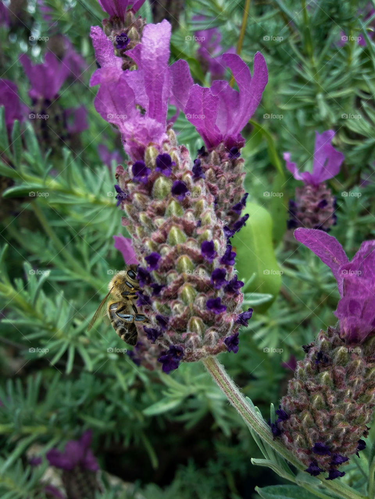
Q1. For this image, determine the depth of the magenta petal at (x=156, y=68). No need to be exact.
A1. roughly 10 cm

Q2. i need the depth for the fuzzy bee body
No need to be exact.
A2. roughly 12 cm

Q3. So how far is the magenta petal at (x=156, y=68) from the fuzzy bee body at (x=123, y=305)? No need to be exact.
A3. roughly 4 cm

